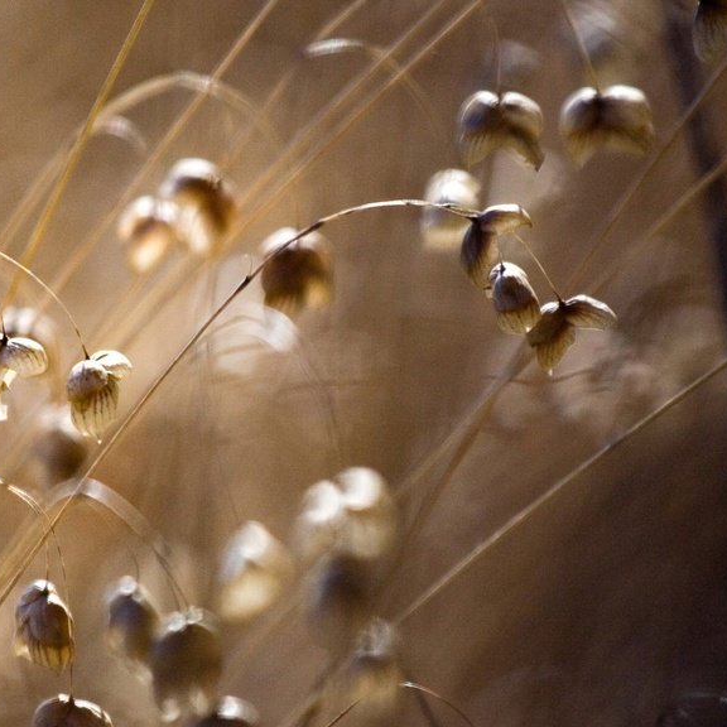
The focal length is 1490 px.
> What's the z-distance of the dried seed pod seen at (186, 663) from the camera? Roughly is fine.
Roughly 0.20 meters.
> i need the depth for the surface at (208, 195)
Roughly is fine.
Roughly 0.23 meters.
> Estimate the camera's range to the surface at (357, 596). Roughly is fine.
Roughly 0.22 meters.
> what is distance of the surface at (722, 1) to the camera
Roughly is fine.
Roughly 0.20 meters.
> How far does the surface at (208, 196) lie from the point of view of this shot? Roughly is fine.
Roughly 0.23 meters.
> Give me the direct distance from the surface at (722, 1) to the dried seed pod seen at (186, 663). Roughly is fine.
Roughly 0.11 meters.
